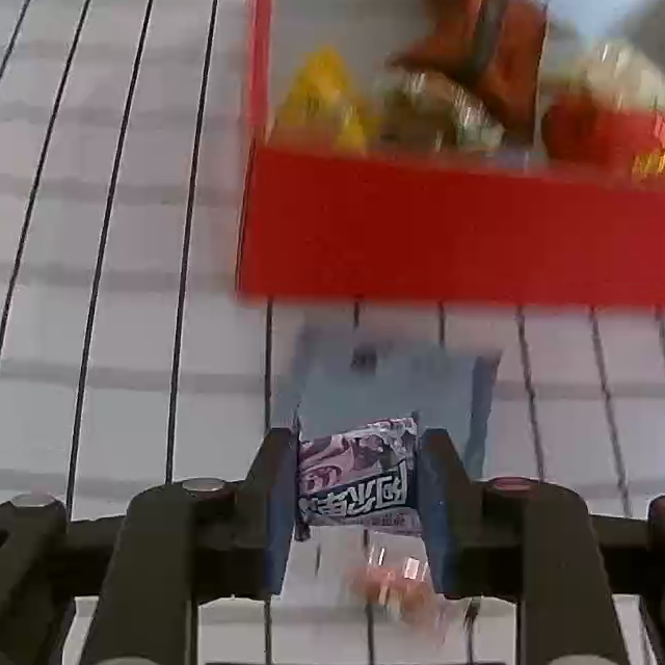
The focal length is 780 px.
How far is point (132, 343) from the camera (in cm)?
31.4
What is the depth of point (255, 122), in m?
0.250
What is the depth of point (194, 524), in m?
0.091
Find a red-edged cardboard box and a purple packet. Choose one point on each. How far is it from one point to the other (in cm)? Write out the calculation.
Red-edged cardboard box: pixel (331, 223), depth ~ 28.5 cm
Purple packet: pixel (354, 477), depth ~ 14.0 cm
Offset across the image ~ 5.4 cm
Depth offset = 28.5 - 14.0 = 14.5 cm
Total distance = sqrt(offset across the image**2 + depth offset**2) = sqrt(5.4**2 + 14.5**2) = 15.5 cm
